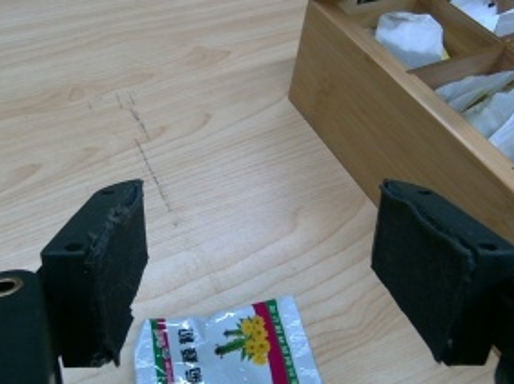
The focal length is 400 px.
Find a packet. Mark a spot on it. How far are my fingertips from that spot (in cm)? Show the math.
Where the fingertips would meet: at (270, 225), depth ≈ 11.2 cm
Packet: at (228, 377), depth ≈ 17.3 cm
Ahead = object depth − fingertip depth = 17.3 − 11.2 = 6.1 cm
Right of the fingertips ≈ -1.3 cm
Down from the fingertips ≈ 6.8 cm
Straight-line distance = √(ahead² + right² + down²) = √(6.1² + (-1.3)² + 6.8²) = 9.2 cm
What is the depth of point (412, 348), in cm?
19.4
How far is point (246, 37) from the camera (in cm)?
33.3
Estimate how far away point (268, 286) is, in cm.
20.8
